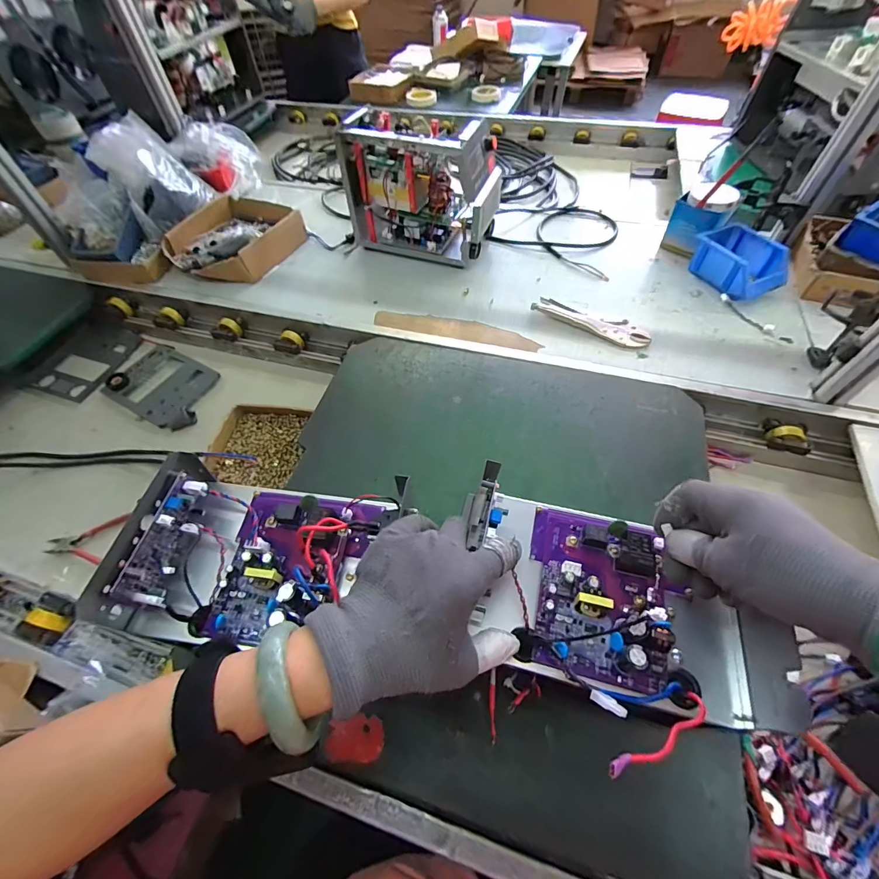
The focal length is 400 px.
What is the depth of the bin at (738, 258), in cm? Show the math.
Opposite edges: (688, 264), (789, 264)
Real size parallel to the image plane: about 19.7 cm
Size in pixels = 789 - 688 = 101 px
Depth = focal length * real size / size in pixels = 400 * 19.7 / 101 = 78.0 cm
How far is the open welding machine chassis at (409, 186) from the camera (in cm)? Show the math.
Opposite edges: (342, 180), (503, 180)
Real size parallel to the image plane: about 33.2 cm
Size in pixels = 503 - 342 = 161 px
Depth = focal length * real size / size in pixels = 400 * 33.2 / 161 = 82.5 cm
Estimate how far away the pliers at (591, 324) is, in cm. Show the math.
Opposite edges: (532, 303), (650, 343)
Real size parallel to the image plane: about 23.2 cm
Size in pixels = sqrt((650 - 532)^2 + (343 - 303)^2) = 125 px
Depth = focal length * real size / size in pixels = 400 * 23.2 / 125 = 74.2 cm
